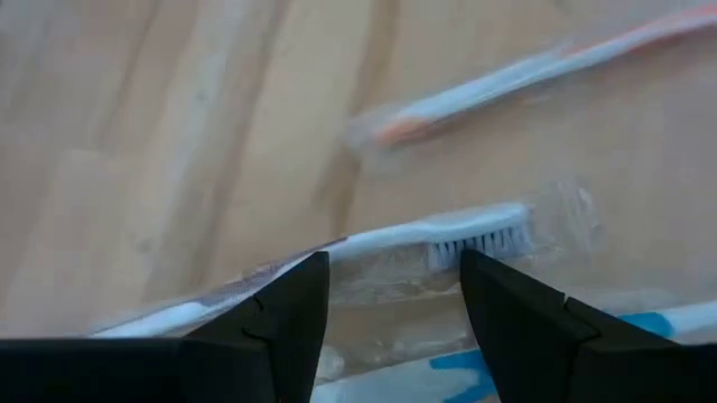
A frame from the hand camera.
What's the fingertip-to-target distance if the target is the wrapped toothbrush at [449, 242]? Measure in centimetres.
1.8
